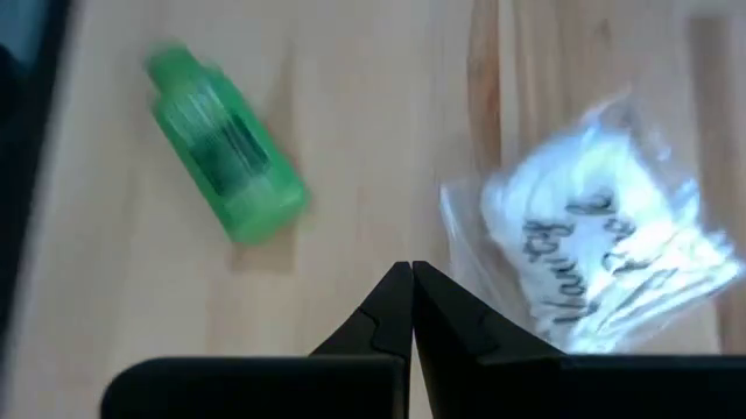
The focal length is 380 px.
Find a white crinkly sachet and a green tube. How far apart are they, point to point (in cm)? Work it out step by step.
White crinkly sachet: at (606, 256), depth ~ 14.3 cm
Green tube: at (222, 147), depth ~ 16.1 cm
Difference in the image plane ~ 15.9 cm
Depth difference = 16.1 - 14.3 = 1.8 cm
Straight-line distance = sqrt(difference in the image plane**2 + depth difference**2) = sqrt(15.9**2 + 1.8**2) = 16.0 cm
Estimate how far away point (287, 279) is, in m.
0.173
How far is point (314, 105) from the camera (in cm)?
18.7
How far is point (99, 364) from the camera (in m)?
0.173
